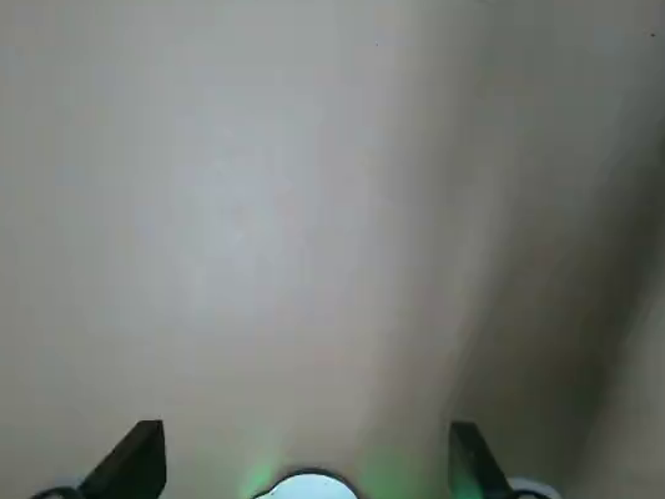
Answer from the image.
lens-to-point (35, 19) distance: 0.547m.
lens-to-point (277, 352) distance: 0.648m.
lens-to-point (411, 295) distance: 0.621m.
